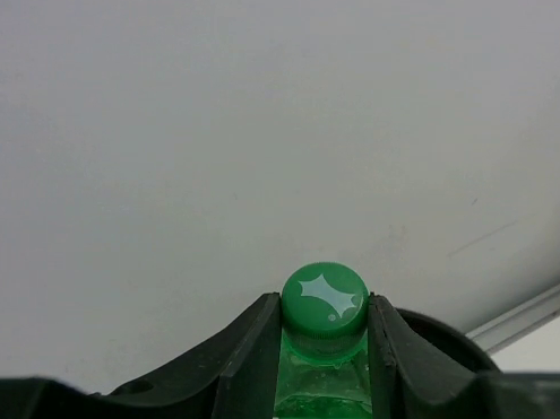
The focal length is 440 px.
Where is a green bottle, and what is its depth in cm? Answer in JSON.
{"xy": [322, 404], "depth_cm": 18.0}
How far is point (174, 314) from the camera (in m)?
0.420
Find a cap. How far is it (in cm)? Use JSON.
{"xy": [326, 296], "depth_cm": 14.1}
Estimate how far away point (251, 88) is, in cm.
35.0
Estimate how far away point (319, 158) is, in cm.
41.4
